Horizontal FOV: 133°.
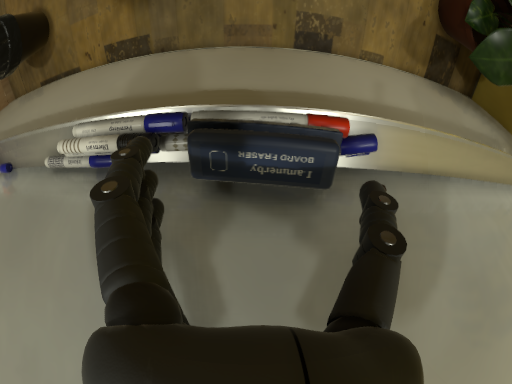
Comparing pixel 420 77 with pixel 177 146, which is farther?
pixel 420 77

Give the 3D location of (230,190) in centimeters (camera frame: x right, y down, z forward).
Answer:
(-2.3, -0.1, 19.9)

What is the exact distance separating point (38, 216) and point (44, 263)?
2.92 inches

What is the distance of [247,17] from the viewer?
0.659 meters

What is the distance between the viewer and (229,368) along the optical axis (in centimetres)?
2.5

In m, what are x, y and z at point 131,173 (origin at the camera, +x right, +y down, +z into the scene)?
(-0.054, -0.008, 0.084)

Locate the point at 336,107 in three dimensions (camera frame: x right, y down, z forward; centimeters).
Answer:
(14.4, -15.1, 35.5)

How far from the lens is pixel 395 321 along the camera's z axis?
0.378 feet

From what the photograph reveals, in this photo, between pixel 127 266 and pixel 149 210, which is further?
pixel 149 210

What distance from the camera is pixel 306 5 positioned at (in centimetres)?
61.0

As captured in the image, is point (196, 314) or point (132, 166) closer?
point (132, 166)

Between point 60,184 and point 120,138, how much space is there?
0.130 metres

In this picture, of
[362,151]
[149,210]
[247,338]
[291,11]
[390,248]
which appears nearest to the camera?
[247,338]

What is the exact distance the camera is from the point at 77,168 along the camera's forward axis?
0.220m

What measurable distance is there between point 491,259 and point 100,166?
460 millimetres

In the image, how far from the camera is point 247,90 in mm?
391

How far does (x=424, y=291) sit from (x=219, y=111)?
227mm

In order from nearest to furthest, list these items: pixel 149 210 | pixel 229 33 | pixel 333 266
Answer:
1. pixel 149 210
2. pixel 333 266
3. pixel 229 33

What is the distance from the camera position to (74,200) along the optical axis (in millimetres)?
183

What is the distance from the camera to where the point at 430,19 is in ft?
1.751

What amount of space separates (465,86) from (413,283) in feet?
4.444

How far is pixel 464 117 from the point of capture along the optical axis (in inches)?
18.10

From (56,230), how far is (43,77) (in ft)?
4.419
